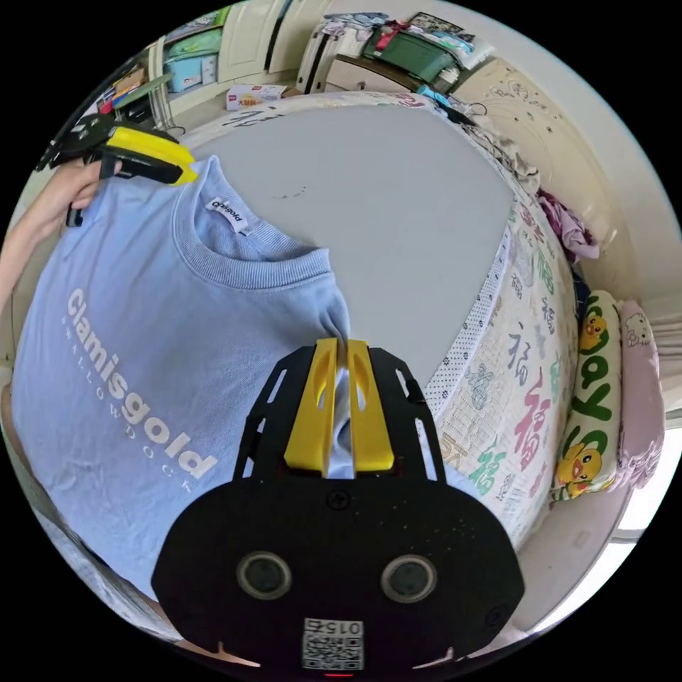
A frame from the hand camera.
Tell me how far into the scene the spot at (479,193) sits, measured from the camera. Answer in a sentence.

The camera is 467mm from the spot at (479,193).

